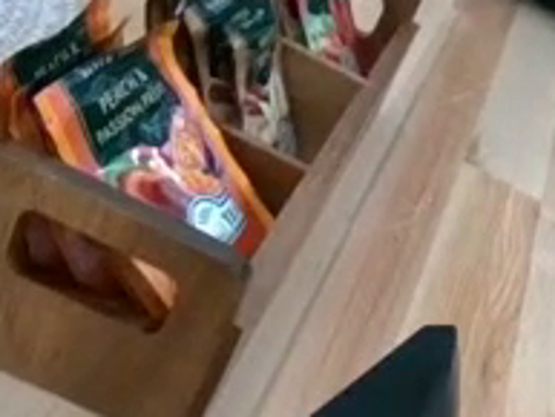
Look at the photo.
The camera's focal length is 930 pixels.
**Can you tell me whether the point at (240, 33) or the point at (87, 240) is closer to the camera?**
The point at (87, 240).

**Give the depth of the point at (358, 349) relative to the camera.**
Maybe 0.309 m.

**Tell me the depth offset from the point at (478, 248) to the point at (496, 122).**
The gap is 0.101 m.

**how far the point at (544, 148) from the point at (415, 323)**
Close to 0.189 m.

**Check whether the distance from the camera to the point at (415, 323) exceeds 0.57 m.**
No.

**What's the depth to the point at (544, 148)?**
I'd estimate 0.478 m.

